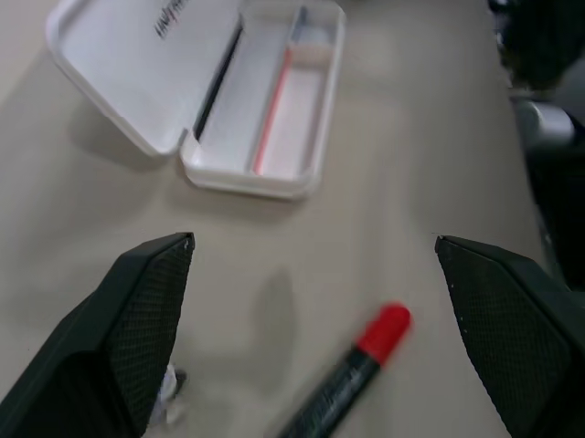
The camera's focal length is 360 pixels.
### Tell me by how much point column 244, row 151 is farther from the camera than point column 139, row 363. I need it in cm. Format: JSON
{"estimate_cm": 17.6}

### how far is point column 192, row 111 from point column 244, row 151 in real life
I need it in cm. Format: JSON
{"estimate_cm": 5.1}

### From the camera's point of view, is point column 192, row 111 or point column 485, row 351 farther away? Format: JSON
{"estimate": "point column 192, row 111"}

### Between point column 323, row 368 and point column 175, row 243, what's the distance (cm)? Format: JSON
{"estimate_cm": 12.0}

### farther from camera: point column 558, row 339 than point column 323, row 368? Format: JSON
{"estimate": false}

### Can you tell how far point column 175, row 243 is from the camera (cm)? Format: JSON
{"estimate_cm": 9.1}

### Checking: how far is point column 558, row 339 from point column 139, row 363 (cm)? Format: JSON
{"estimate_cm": 7.3}

